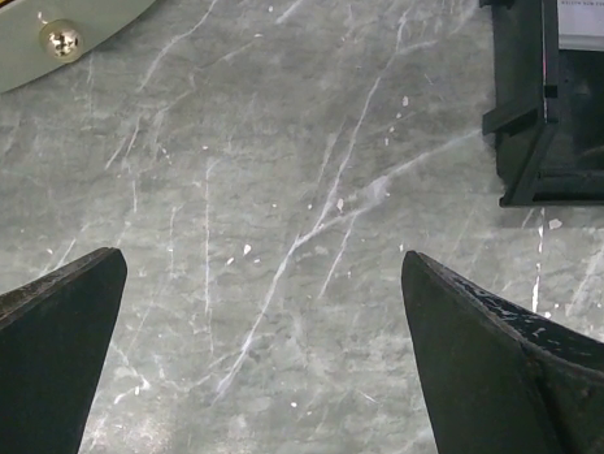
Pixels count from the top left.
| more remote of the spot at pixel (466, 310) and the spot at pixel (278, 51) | the spot at pixel (278, 51) |
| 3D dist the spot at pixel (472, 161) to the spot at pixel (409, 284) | 8.4 in |
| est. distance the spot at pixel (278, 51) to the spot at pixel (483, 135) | 5.9 in |
